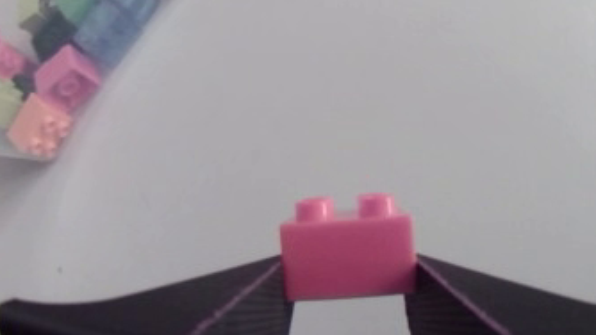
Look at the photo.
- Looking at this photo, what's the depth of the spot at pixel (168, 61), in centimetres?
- approximately 23.0 centimetres
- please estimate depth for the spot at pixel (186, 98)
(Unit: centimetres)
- approximately 22.2 centimetres
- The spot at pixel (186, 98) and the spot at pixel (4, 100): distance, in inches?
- approximately 4.1 inches
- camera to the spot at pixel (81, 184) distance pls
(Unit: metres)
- approximately 0.225 metres
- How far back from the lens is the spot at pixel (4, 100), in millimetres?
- approximately 167 millimetres
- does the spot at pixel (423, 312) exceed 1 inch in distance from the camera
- yes
